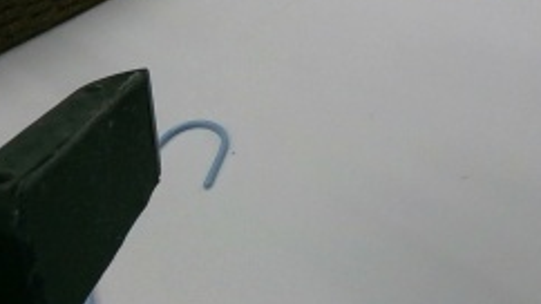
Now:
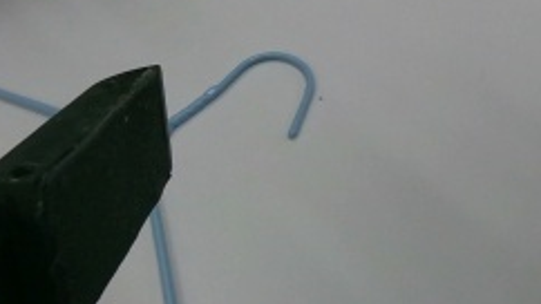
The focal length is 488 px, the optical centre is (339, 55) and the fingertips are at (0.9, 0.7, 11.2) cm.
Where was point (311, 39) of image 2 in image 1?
[228, 106]
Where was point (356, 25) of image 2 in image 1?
[267, 90]
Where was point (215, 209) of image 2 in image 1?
[137, 256]
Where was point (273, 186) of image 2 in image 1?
[189, 230]
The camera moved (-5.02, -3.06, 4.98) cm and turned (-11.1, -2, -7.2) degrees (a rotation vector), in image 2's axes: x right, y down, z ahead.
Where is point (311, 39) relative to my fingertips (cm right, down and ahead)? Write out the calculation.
Same point in image 1: (228, 106)
Lens distortion: small
Without the rotation = (228, 106) rotated by (11.1, 2, 7.2) degrees = (246, -2)
Disparity in x = 246 − 311 = -65 px
Pixels from centre = 246 − 339 = -93 px
Depth = (focal length × move right − pixels from centre × move ahead) / disparity = (488 × (-5.02) − (-93) × 4.98) / (-65) = (-2449.76 − (-463.14)) / (-65) = -1986.62 / (-65) = 30.6 cm
Right of the camera = (x − centre x) × depth / focal length = (311 − 339) × 30.6 / 488 = -1.8 cm
Down from the camera = (y − centre y) × depth / focal length = (39 − 55) × 30.6 / 488 = -1.0 cm
From the fingertips = (right, down, depth) − fingertips = (-1.8, -1.0, 30.6) − (0.9, 0.7, 11.2) = (-2.7, -1.7, 19.4) cm
Is that point where the fingertips would close? no
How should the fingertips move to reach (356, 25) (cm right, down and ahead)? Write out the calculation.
Same point in image 1: (267, 90)
Lens distortion: small
Without the rotation = (267, 90) rotated by (11.1, 2, 7.2) degrees = (286, -13)
Disparity in x = 286 − 356 = -70 px
Pixels from centre = 286 − 339 = -53 px
Depth = (focal length × move right − pixels from centre × move ahead) / disparity = (488 × (-5.02) − (-53) × 4.98) / (-70) = (-2449.76 − (-263.94)) / (-70) = -2185.82 / (-70) = 31.2 cm
Right of the camera = (x − centre x) × depth / focal length = (356 − 339) × 31.2 / 488 = 1.1 cm
Down from the camera = (y − centre y) × depth / focal length = (25 − 55) × 31.2 / 488 = -1.9 cm
From the fingertips = (right, down, depth) − fingertips = (1.1, -1.9, 31.2) − (0.9, 0.7, 11.2) = (0.2, -2.6, 20.0) cm
Is that point where the fingertips would close? no
